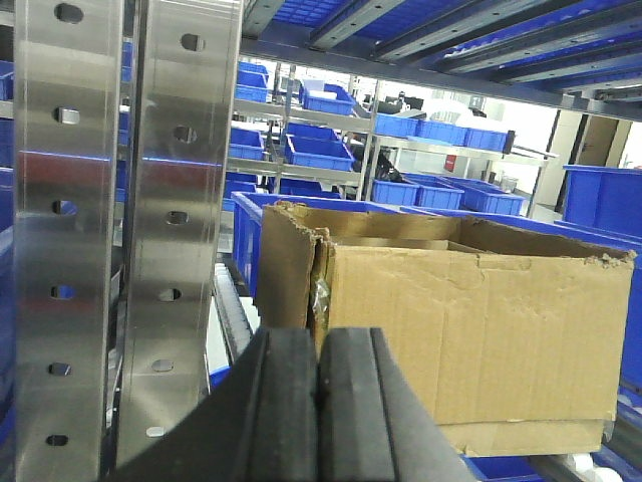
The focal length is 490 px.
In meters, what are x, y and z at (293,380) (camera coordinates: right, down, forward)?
(-0.003, 0.029, 0.090)

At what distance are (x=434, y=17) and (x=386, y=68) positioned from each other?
16.7 cm

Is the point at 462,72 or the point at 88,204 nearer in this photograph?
the point at 88,204

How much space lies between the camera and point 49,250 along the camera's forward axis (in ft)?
0.840

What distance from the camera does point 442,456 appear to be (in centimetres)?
7.1

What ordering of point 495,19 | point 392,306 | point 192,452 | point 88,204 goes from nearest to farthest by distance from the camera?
point 192,452, point 88,204, point 392,306, point 495,19

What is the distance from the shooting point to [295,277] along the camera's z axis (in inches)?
16.32

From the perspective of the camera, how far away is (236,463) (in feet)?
0.224

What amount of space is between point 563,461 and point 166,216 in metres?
0.446

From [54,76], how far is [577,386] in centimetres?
48.9

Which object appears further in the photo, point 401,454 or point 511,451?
point 511,451

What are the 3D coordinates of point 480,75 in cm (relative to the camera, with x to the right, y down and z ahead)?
(34.5, -28.8, 100.5)

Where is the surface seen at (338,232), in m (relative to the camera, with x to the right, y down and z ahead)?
(0.040, 0.019, 0.693)

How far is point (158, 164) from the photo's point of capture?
266 millimetres

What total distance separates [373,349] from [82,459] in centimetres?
26.7

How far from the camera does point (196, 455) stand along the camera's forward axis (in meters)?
0.069

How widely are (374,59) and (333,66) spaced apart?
82 mm

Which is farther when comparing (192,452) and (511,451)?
(511,451)

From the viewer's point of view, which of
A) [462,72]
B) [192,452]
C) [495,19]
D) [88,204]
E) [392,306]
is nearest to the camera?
[192,452]

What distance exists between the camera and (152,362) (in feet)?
0.985

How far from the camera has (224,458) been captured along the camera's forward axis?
0.226ft

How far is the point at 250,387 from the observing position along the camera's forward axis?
0.087 metres

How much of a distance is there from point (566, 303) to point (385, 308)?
177 millimetres
